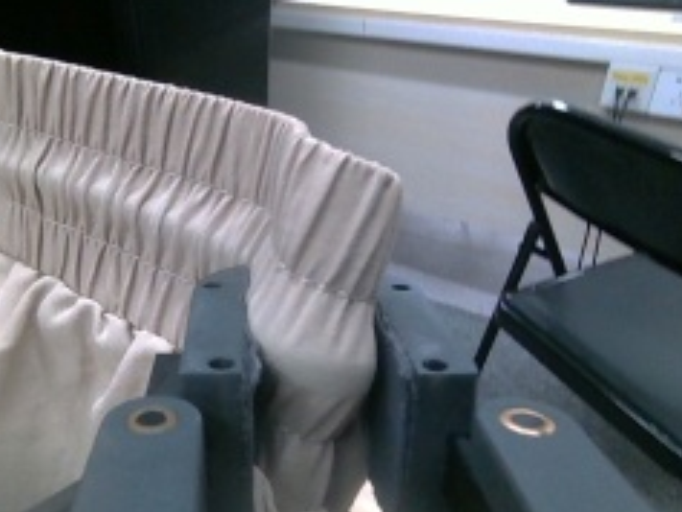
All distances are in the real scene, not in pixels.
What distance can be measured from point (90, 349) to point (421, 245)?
6.448ft

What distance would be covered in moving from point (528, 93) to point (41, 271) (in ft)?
4.649

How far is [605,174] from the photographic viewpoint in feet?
2.678

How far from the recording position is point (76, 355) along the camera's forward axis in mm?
129

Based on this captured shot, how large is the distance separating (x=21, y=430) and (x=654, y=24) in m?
1.448

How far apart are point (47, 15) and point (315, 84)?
0.786 meters

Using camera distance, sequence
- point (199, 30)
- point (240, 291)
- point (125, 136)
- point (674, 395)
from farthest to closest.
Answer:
point (199, 30) > point (674, 395) > point (125, 136) > point (240, 291)

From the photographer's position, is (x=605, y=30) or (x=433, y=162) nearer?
(x=605, y=30)

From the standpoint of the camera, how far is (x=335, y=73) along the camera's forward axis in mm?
1647

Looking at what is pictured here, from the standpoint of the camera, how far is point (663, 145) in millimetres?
707

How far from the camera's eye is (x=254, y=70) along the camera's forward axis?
4.507 feet

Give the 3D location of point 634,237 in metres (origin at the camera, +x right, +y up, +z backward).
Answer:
(0.363, 0.022, -0.849)

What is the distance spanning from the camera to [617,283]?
1.104 meters

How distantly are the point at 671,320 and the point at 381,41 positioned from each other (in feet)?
2.956

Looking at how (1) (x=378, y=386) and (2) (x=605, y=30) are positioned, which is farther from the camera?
(2) (x=605, y=30)

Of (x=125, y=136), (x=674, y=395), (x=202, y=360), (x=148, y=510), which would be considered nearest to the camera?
(x=148, y=510)

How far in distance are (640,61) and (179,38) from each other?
0.866 metres

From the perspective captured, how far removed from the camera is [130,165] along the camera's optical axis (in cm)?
13.3

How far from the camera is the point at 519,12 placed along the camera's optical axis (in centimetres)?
142.6

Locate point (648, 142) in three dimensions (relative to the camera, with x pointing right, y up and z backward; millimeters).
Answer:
(319, 118, -718)

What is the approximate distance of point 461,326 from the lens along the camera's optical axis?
1704mm

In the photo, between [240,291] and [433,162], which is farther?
[433,162]

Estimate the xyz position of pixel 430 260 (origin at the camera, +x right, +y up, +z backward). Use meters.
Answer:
(0.265, -0.016, -1.994)
